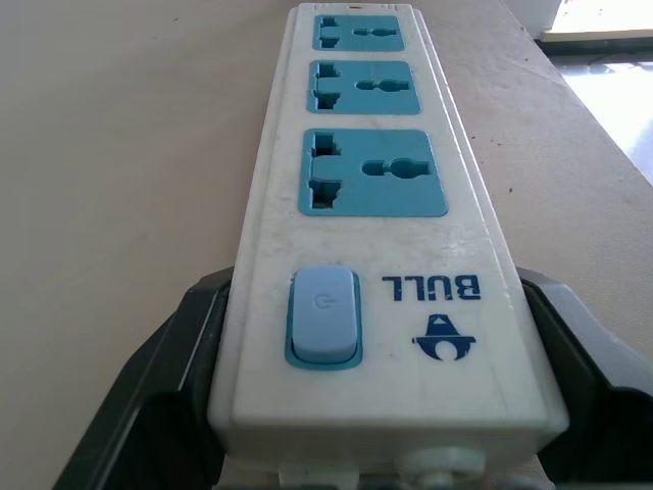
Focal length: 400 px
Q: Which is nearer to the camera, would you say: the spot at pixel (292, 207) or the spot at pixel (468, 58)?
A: The spot at pixel (292, 207).
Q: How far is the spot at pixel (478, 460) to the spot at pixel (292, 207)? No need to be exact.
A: 59 millimeters.
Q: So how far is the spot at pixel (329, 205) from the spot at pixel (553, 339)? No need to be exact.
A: 53 millimeters.
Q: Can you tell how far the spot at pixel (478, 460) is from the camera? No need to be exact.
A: 65 millimeters.
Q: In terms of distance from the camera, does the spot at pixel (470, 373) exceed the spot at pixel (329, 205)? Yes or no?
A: No.
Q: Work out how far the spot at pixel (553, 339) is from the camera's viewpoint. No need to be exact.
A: 68 millimeters.
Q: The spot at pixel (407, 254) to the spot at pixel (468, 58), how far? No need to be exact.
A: 171 millimeters.
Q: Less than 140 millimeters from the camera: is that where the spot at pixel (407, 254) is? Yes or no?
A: Yes.
